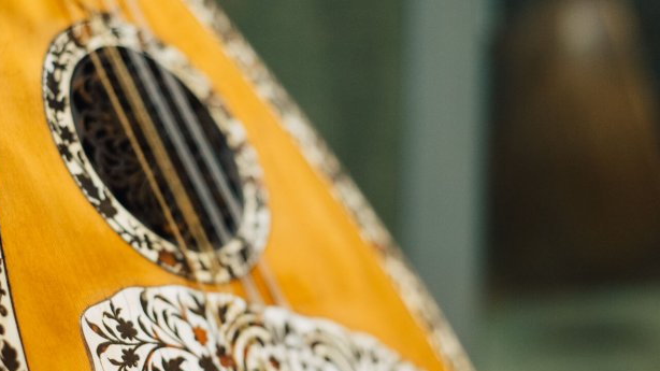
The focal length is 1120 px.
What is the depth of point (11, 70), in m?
0.272
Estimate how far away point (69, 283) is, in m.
0.257
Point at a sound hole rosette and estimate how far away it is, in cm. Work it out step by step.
Location: (108, 200)
Edge pixels: (62, 32), (245, 273)
Size in pixels = sqrt((245 - 62)**2 + (273 - 32)**2) = 303 px
True size ~ 8.0 cm
Depth = focal length * true size / size in pixels = 1120 * 8.0 / 303 = 29.6 cm
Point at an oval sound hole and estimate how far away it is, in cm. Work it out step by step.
Location: (128, 163)
Edge pixels: (81, 60), (231, 237)
Size in pixels = sqrt((231 - 81)**2 + (237 - 60)**2) = 232 px
True size ~ 6.2 cm
Depth = focal length * true size / size in pixels = 1120 * 6.2 / 232 = 29.9 cm
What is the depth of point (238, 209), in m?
0.320
